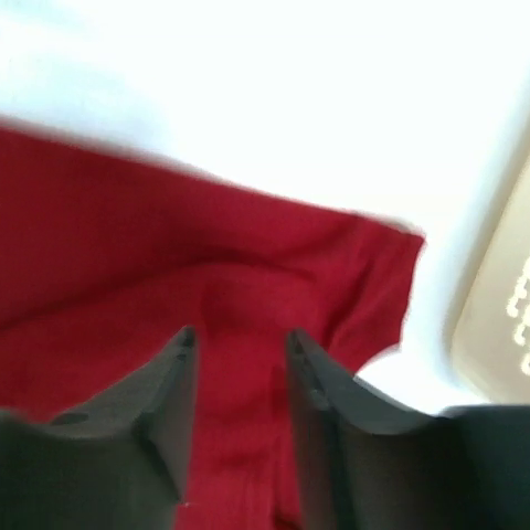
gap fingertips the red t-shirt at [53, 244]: 10.5cm
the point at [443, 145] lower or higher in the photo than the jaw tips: higher
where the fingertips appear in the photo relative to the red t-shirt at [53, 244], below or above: below
